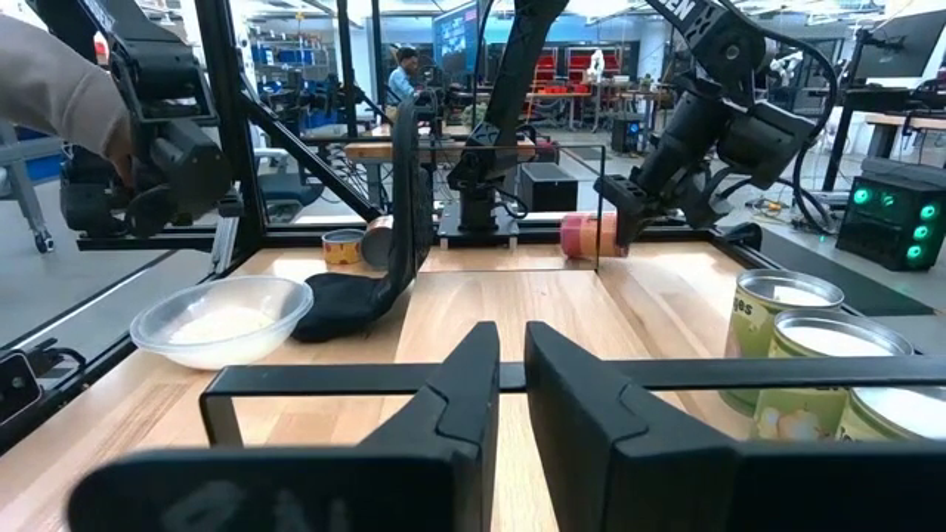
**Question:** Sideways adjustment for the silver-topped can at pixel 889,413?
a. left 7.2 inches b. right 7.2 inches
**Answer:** b

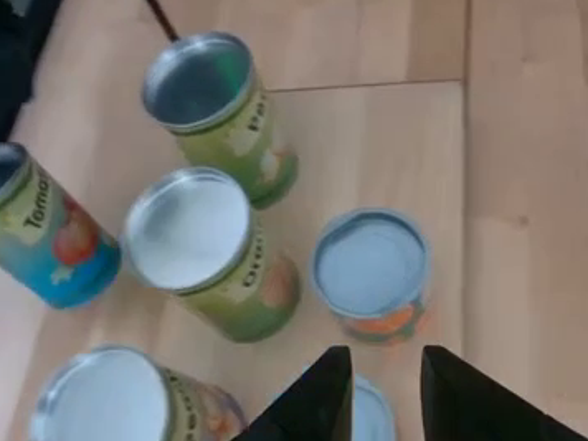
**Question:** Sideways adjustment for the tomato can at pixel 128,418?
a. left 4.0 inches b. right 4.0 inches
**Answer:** a

